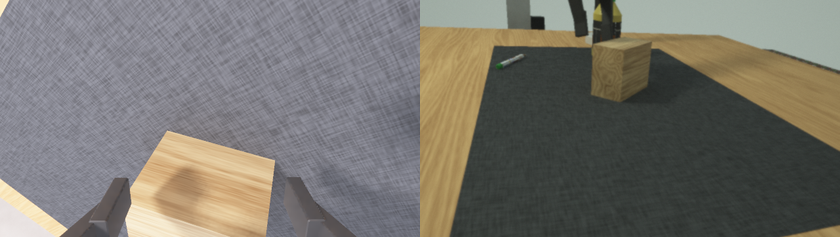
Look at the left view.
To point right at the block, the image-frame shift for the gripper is down.
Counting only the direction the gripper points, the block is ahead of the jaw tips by 2.7 cm.
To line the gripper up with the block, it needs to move 0.5 cm to the left.
